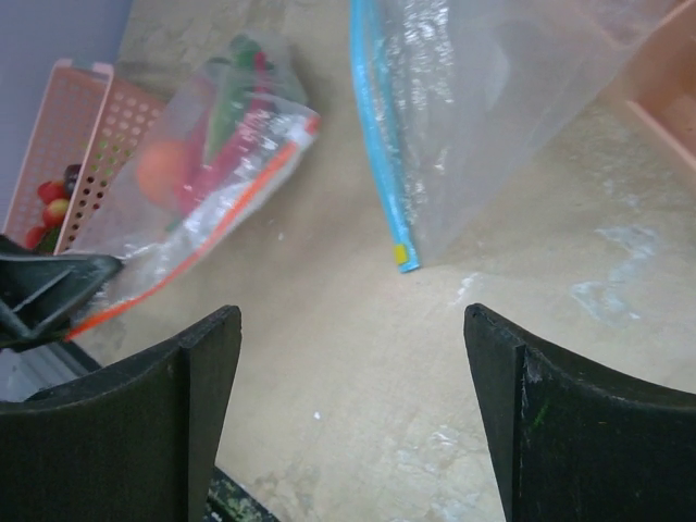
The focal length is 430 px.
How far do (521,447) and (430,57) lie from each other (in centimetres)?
28.4

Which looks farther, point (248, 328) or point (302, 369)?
point (248, 328)

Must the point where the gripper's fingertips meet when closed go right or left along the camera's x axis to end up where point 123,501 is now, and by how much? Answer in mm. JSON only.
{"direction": "left", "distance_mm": 41}

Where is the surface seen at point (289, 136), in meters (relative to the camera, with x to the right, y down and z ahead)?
(-0.039, -0.079, 0.257)

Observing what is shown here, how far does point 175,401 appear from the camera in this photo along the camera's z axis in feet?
0.31

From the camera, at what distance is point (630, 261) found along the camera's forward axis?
24.1cm

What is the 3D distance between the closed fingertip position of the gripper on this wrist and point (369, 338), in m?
0.19

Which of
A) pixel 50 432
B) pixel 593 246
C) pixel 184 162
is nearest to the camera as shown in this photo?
pixel 50 432

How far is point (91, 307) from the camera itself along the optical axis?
33.4cm

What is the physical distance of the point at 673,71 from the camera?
20.3 cm

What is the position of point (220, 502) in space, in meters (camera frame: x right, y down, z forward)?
(-0.129, 0.225, 0.403)

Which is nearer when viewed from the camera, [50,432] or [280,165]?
[50,432]

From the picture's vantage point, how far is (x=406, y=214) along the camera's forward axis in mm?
323

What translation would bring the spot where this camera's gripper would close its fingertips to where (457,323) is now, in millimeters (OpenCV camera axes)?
(71, 23, 144)

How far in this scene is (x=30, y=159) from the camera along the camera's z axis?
0.60 metres

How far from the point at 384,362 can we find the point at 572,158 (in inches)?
7.47

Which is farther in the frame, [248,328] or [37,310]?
[248,328]

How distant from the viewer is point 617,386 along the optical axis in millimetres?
76

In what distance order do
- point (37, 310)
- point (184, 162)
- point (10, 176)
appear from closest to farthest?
point (37, 310) → point (184, 162) → point (10, 176)

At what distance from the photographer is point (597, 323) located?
9.67 inches

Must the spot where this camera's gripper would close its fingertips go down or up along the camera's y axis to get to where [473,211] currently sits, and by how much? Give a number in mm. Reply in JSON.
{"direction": "up", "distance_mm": 54}

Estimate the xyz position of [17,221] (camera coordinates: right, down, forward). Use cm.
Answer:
(-49.4, -6.7, 61.7)

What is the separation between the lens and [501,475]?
113mm

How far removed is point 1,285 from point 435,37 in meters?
0.36

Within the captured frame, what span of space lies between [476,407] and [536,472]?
19.7 centimetres

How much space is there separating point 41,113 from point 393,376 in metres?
0.62

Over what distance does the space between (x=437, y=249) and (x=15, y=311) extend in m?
0.32
